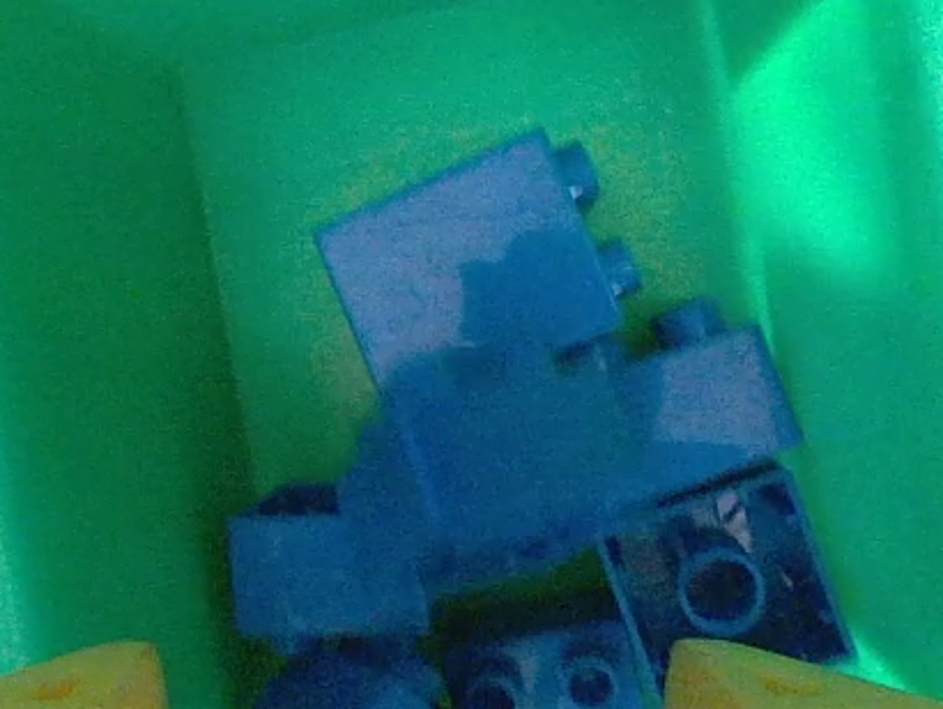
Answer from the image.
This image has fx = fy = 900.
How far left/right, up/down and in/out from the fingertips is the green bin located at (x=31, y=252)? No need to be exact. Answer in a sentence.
Shift 5 cm to the left, 3 cm up and 4 cm forward.
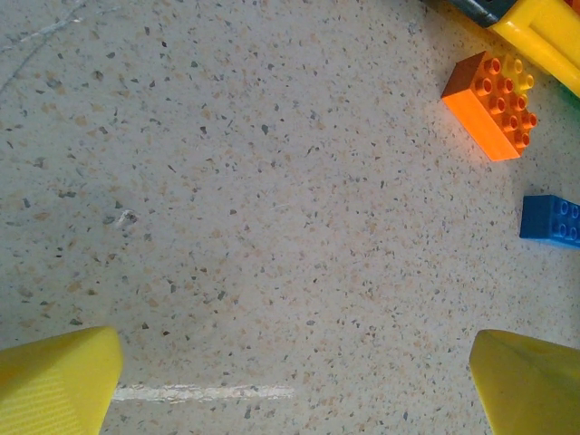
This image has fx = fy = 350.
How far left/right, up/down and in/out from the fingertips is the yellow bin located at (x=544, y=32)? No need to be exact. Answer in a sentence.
Shift 14 cm to the right, 8 cm up and 16 cm forward.
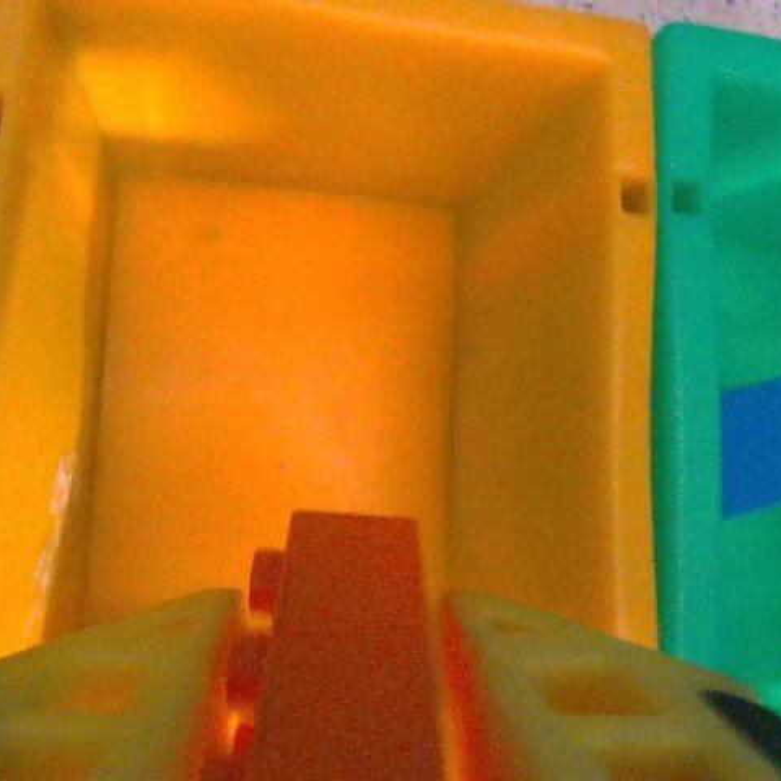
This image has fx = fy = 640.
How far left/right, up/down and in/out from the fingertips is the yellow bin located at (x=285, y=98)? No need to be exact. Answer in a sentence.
Shift 1 cm to the left, 7 cm up and 8 cm forward.
